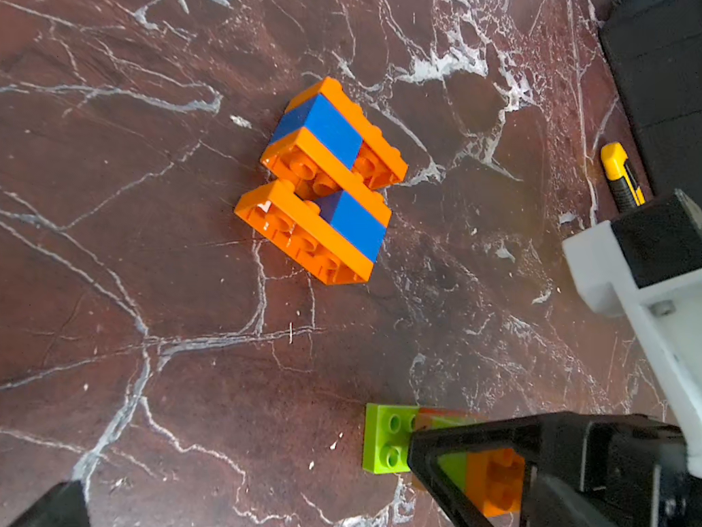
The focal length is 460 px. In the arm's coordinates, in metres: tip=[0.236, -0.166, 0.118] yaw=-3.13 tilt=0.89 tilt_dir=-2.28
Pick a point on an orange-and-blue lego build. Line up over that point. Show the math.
Orange-and-blue lego build: at (381, 166)
Where the gripper would land: (132, 416)
Error right in the image: about 0.114 m
Error up in the image: about 0.108 m
Image right, in the arm's axes = (cos(yaw), sin(yaw)) = (cos(-3.13), sin(-3.13)) = (-1.000, -0.012)
Image up, in the arm's axes = (-sin(yaw), cos(yaw)) = (0.012, -1.000)
Move = error right * image right + error up * image up = 0.114 * (-1.000, -0.012) + 0.108 * (0.012, -1.000) = (-0.113, -0.109) m
New position = tip + move = (0.236, -0.166) + (-0.113, -0.109) = (0.123, -0.275) m
Distance to move = sqrt((-0.113)^2 + (-0.109)^2) = 0.157 m
Lined up before moving (within 0.02 m)? 0.157 >= 0.02, so no
